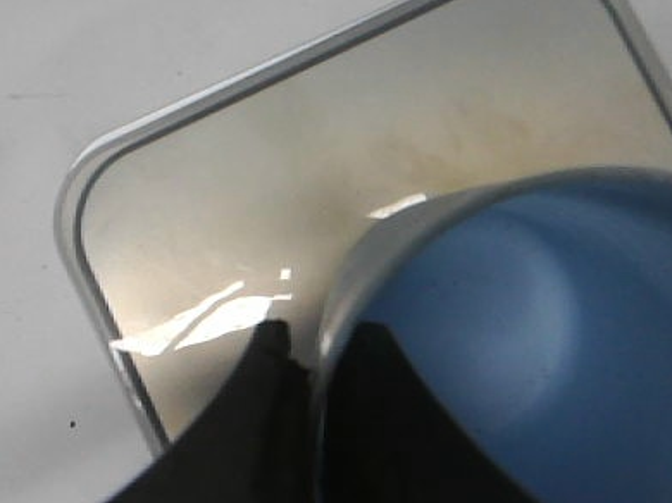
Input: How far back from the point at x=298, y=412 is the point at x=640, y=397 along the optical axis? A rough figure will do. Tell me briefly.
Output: It's 3 inches deeper.
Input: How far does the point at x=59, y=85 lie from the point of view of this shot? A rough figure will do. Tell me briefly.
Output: It's about 9 inches away.
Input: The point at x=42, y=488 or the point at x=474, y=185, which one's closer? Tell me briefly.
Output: The point at x=474, y=185 is closer to the camera.
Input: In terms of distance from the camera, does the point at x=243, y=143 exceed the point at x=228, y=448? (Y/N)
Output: Y
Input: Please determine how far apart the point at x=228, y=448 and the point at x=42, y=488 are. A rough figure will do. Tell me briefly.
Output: roughly 6 inches
